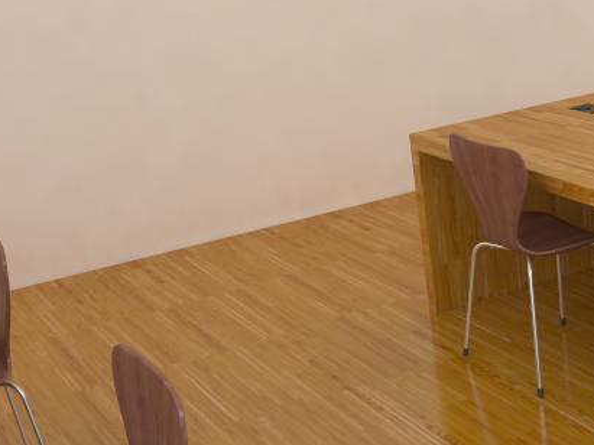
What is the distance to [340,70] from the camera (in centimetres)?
553

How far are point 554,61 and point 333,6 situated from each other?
3.80 ft

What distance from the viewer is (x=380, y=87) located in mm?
5618

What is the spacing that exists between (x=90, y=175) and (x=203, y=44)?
69 centimetres

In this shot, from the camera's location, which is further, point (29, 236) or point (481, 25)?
point (481, 25)

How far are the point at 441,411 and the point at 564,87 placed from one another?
2896mm

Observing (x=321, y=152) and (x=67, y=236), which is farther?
(x=321, y=152)

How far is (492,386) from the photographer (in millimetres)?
3598

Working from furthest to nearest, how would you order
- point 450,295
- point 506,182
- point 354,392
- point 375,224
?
point 375,224, point 450,295, point 354,392, point 506,182

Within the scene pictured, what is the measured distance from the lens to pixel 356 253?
4.99 metres

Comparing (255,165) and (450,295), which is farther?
(255,165)

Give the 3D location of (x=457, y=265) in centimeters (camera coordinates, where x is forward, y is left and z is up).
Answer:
(422, -53, -14)

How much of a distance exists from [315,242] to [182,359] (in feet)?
3.93

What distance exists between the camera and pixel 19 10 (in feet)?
16.3

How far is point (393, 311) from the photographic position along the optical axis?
431 cm

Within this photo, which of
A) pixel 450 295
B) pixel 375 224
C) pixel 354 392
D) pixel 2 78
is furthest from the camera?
pixel 375 224

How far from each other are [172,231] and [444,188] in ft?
5.18

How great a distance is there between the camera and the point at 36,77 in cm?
504

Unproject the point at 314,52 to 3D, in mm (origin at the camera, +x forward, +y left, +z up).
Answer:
(5466, -79, 707)

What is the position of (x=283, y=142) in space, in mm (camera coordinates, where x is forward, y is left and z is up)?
(5490, 49, 335)

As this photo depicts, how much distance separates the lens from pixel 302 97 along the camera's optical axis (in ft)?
18.0

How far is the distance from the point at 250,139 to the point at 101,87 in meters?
0.65

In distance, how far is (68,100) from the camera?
5.10 metres
